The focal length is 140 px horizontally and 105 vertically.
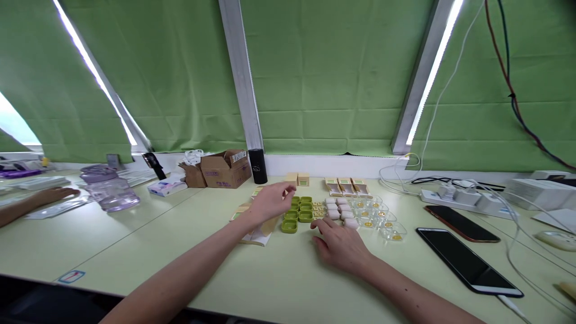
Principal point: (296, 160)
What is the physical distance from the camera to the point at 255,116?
734mm

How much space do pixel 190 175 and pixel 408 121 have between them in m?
1.068

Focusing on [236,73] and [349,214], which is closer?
[349,214]

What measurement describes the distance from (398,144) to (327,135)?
14.19 inches

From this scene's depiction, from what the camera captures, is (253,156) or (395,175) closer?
(253,156)

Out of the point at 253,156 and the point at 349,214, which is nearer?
the point at 349,214

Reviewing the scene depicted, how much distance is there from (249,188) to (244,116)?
18.87 inches

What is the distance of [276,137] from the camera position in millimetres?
805

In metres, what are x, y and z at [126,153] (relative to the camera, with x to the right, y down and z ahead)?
(-1.059, -0.055, 0.900)

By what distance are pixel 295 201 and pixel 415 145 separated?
0.640 meters

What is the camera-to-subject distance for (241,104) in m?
0.711

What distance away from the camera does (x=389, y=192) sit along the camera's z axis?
0.617m

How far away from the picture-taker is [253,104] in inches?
27.78

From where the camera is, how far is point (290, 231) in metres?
0.400

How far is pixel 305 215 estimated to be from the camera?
0.459 meters

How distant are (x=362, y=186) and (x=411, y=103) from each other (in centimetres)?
52.8

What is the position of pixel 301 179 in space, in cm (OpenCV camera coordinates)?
(2.4, 11.5, 65.9)

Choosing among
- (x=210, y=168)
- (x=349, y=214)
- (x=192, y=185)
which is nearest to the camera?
(x=349, y=214)

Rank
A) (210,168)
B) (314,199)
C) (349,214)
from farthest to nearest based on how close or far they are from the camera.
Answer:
(210,168) > (314,199) > (349,214)

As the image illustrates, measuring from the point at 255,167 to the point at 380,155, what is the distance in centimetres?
63.9

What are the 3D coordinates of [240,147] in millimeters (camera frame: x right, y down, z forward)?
(-315, -98, 811)

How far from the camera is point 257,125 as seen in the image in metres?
0.758

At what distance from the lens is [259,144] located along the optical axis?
0.805 m
